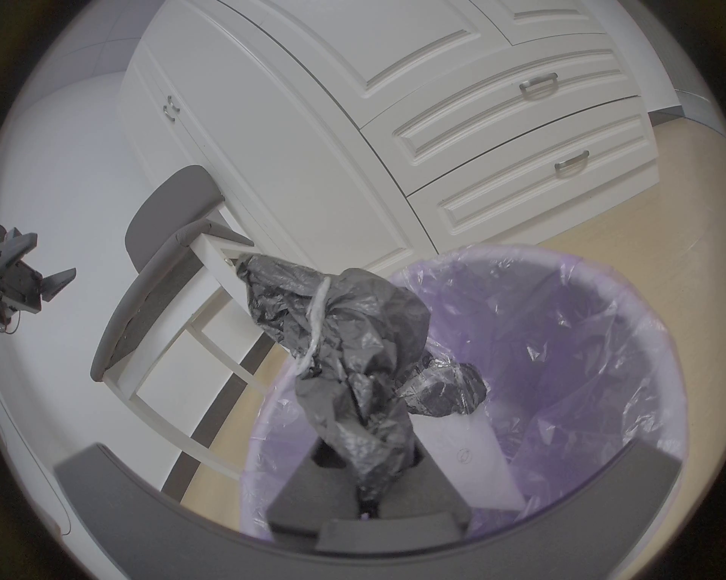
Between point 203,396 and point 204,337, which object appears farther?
point 203,396

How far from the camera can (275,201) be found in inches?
19.47

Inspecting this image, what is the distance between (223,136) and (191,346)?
34.03 inches

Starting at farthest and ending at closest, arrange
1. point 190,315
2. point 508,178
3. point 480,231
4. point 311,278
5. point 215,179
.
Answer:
point 215,179, point 480,231, point 508,178, point 190,315, point 311,278

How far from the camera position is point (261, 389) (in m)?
0.623

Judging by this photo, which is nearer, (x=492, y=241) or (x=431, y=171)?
(x=431, y=171)

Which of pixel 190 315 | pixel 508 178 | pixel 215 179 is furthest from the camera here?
pixel 215 179

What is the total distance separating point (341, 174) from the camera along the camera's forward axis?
0.419 meters

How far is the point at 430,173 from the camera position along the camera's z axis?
373mm

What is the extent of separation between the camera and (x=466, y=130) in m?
0.300

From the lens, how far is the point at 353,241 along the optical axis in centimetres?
51.8

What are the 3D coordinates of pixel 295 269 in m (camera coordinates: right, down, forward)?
(-0.030, -0.009, 0.083)

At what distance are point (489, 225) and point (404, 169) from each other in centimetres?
23.5

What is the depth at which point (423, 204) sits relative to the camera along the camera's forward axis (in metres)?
0.418

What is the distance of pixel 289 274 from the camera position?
0.081 meters

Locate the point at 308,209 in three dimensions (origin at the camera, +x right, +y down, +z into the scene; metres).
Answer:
(-0.145, -0.216, 0.491)

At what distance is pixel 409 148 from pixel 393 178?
0.248 feet

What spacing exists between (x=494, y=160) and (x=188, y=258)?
566 millimetres

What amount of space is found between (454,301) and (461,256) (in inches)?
1.49

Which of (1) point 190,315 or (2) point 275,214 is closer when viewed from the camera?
(1) point 190,315

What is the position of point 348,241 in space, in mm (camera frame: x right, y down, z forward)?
(-38, -133, 522)

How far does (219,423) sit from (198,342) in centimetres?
38.6

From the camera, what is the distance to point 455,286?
5.81 inches
